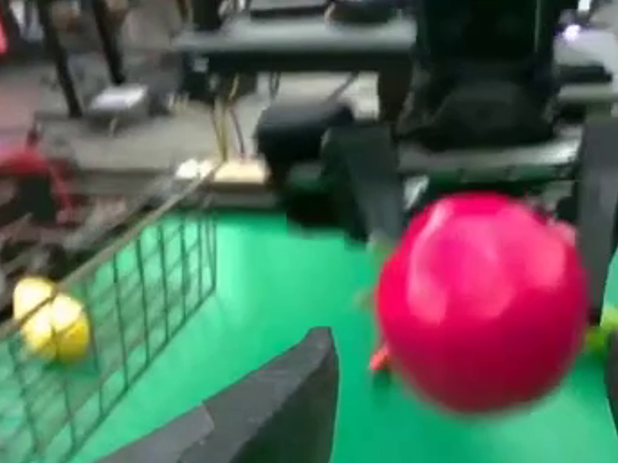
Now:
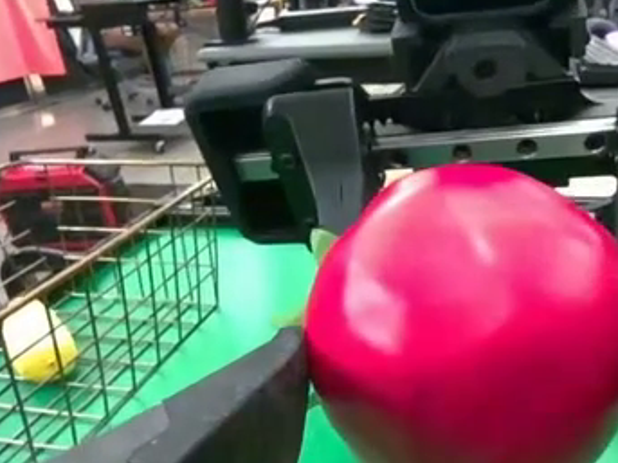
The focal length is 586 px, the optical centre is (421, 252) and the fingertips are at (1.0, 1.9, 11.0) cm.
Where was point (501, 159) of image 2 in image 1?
[495, 180]
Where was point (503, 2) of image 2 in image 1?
[497, 56]
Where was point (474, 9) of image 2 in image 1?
[475, 62]
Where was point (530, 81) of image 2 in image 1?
[515, 123]
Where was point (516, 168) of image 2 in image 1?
[506, 190]
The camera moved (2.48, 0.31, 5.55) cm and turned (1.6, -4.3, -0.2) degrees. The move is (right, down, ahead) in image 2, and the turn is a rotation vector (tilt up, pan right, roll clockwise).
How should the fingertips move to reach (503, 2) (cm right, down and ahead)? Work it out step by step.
In image 1: (497, 56)
Lens distortion: small
Corrected for the turn = (497, 56) rotated by (-1.6, 4.3, 0.2) degrees = (542, 72)
Disparity in y = 72 - 2 = 70 px
Pixels from centre = 72 - 252 = -180 px
Depth = (focal length * move down - pixels from centre * move ahead) / disparity = (586 * 0.31 - (-180) * 5.55) / 70 = (181.66 - (-999)) / 70 = 1180.66 / 70 = 16.9 cm
Right of the camera = (x - centre x) * depth / focal length = (503 - 421) * 16.9 / 586 = 2.4 cm
Down from the camera = (y - centre y) * depth / focal length = (2 - 252) * 16.9 / 586 = -7.2 cm
From the fingertips = (right, down, depth) - fingertips = (2.4, -7.2, 16.9) - (1.0, 1.9, 11.0) = (1.4, -9.1, 5.9) cm
Would closing now pinch that exact spot? no
